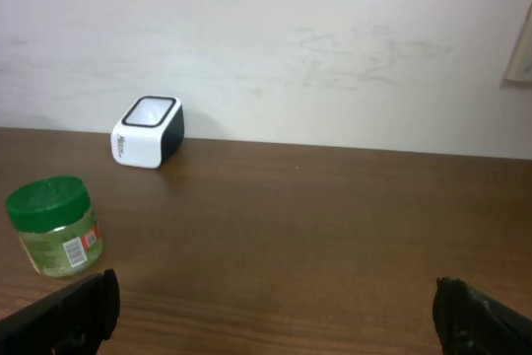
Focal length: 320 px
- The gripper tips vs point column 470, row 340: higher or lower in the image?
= higher
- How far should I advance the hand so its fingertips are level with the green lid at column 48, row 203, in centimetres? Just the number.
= 18.1
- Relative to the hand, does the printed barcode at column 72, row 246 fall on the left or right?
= left
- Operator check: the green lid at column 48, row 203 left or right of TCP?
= left
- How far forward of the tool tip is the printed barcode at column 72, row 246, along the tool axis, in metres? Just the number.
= 0.180
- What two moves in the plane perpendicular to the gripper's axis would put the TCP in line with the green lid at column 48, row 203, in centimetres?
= left 20.3; down 7.3
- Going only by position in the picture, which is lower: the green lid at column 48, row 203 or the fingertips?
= the fingertips
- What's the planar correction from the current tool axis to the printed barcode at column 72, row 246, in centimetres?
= left 19.2; down 11.9
